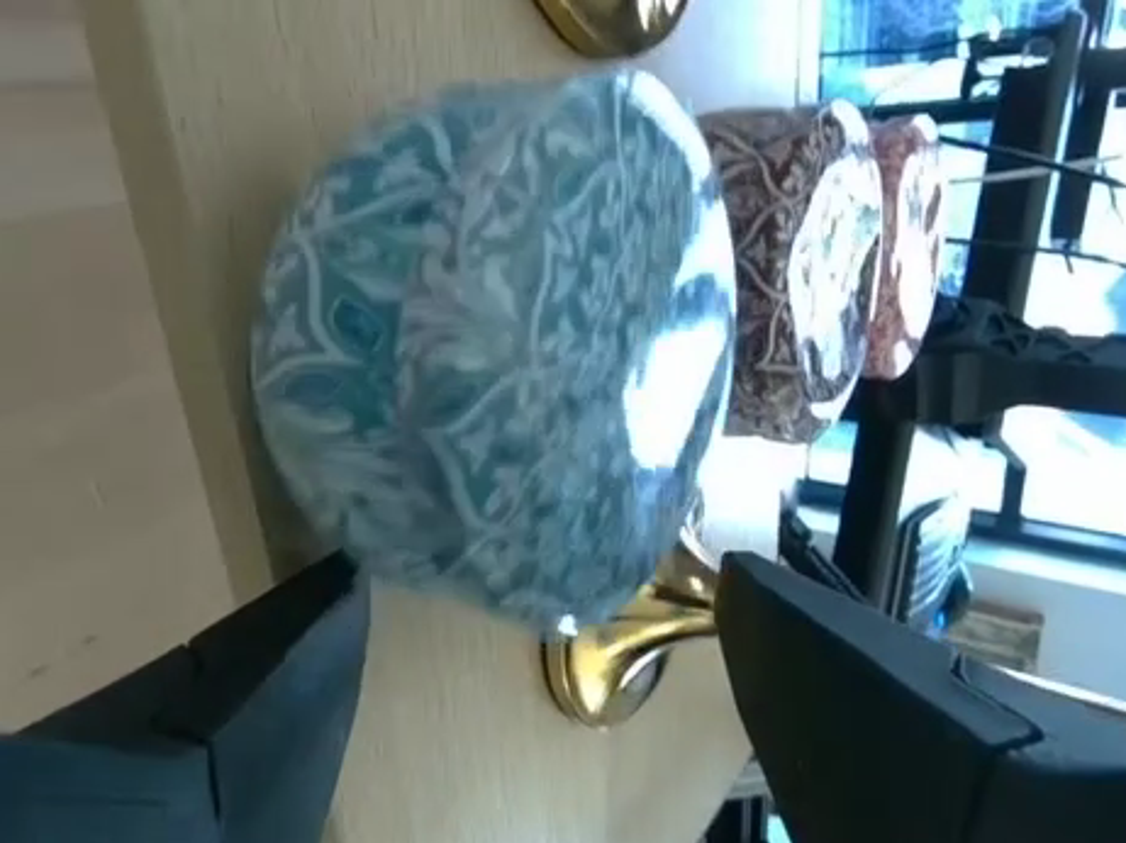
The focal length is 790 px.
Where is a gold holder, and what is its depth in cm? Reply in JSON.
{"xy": [603, 666], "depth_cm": 16.9}
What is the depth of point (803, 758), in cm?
8.3
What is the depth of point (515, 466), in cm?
8.1
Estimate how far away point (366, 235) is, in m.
0.081
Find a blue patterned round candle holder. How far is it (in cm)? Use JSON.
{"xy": [491, 342], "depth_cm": 7.7}
